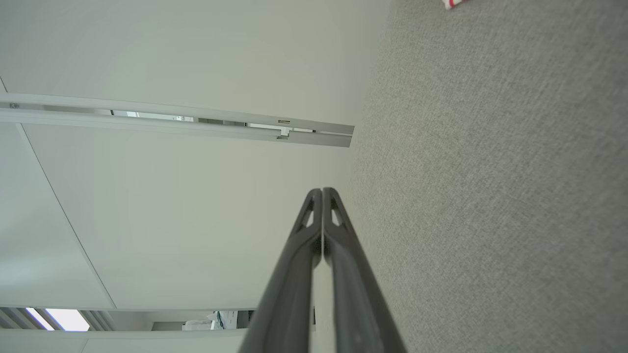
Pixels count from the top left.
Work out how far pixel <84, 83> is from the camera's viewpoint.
Around 627 mm.

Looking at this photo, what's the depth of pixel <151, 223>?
Around 868 mm.

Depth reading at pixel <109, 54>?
Around 593 mm.

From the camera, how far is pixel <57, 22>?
Around 542 mm.

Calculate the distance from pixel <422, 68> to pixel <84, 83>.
Around 842 mm.

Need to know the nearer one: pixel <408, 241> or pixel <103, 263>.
Pixel <408, 241>.

